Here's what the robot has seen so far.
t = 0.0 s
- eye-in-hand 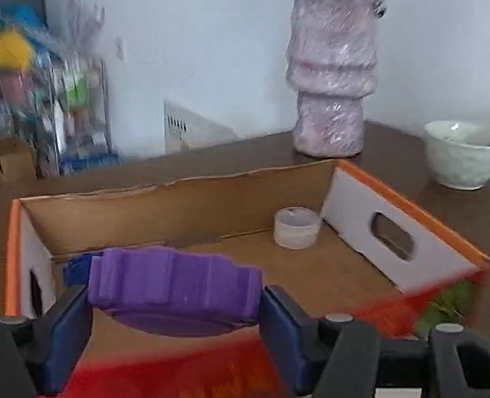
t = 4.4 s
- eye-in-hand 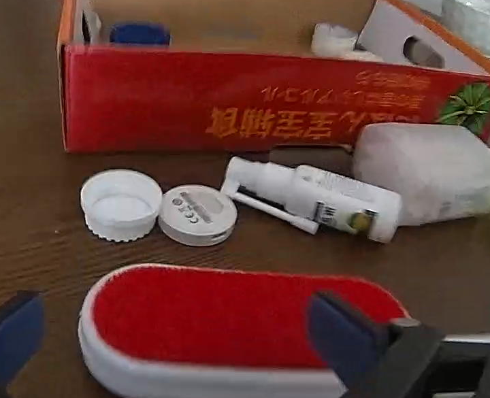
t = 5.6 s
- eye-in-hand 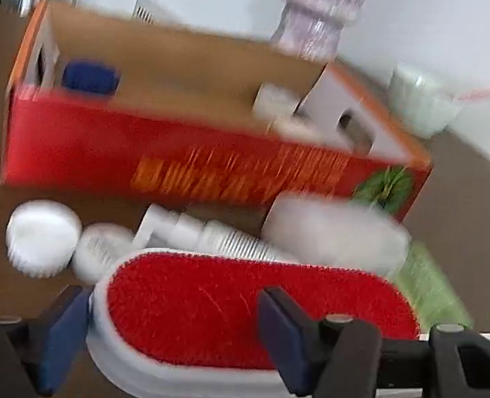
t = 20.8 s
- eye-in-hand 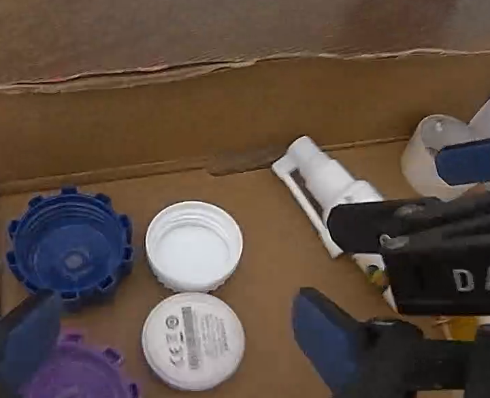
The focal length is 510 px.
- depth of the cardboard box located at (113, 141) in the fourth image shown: 231 millimetres.
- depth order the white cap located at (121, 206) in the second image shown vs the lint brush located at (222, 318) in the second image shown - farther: The white cap.
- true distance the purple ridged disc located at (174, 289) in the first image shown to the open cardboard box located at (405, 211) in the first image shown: 349 millimetres.
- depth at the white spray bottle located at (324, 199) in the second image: 269 millimetres.
